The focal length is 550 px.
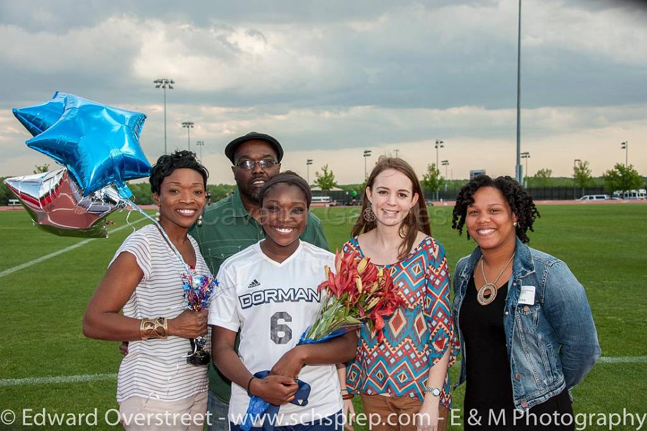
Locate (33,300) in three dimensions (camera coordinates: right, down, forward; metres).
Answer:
(-5.23, 1.54, 9.94)

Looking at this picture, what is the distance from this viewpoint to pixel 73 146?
295cm

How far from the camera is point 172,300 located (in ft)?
9.27

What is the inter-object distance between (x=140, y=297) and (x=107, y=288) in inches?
7.3

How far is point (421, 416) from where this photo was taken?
2.96m

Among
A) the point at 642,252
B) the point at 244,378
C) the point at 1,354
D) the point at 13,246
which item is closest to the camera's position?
the point at 244,378

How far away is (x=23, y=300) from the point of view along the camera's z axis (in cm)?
995

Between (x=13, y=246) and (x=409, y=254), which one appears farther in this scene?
(x=13, y=246)

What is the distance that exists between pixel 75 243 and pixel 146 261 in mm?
17891

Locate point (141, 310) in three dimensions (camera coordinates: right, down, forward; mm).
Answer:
(-922, 480, 2789)

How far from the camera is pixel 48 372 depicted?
19.9 ft

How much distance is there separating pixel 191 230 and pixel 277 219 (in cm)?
92

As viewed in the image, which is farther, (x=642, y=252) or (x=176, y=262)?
(x=642, y=252)

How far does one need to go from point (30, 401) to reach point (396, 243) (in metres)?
4.11

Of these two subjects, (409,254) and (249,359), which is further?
(409,254)

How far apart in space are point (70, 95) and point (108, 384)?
3.57 meters

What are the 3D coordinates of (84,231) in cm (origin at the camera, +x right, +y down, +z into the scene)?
(-139, 9, 321)

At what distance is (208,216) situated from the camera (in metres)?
3.46

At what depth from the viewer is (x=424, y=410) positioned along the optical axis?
9.73 ft

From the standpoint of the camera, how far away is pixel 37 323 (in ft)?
27.2

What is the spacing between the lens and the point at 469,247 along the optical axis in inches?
679

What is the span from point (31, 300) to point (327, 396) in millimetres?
9031

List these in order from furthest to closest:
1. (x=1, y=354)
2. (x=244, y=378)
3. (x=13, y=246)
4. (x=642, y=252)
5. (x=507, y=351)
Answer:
1. (x=13, y=246)
2. (x=642, y=252)
3. (x=1, y=354)
4. (x=507, y=351)
5. (x=244, y=378)
